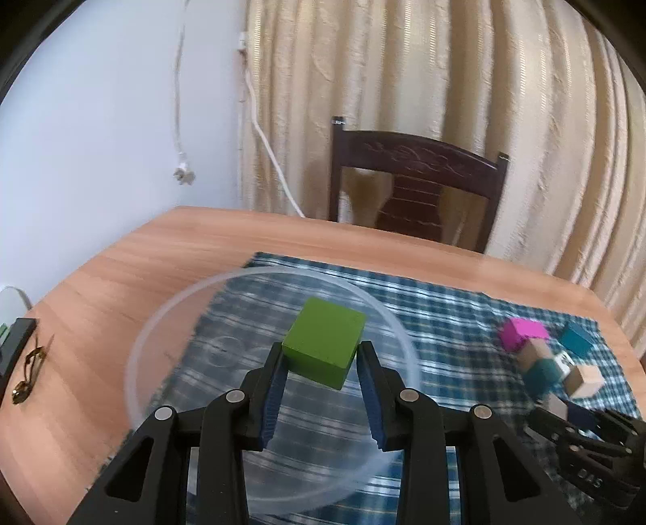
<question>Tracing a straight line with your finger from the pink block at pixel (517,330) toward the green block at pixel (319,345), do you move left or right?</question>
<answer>Left</answer>
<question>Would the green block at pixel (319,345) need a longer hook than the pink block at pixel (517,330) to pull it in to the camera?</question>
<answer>No</answer>
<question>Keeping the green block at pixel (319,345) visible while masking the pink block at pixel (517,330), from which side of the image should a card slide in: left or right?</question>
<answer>Right</answer>
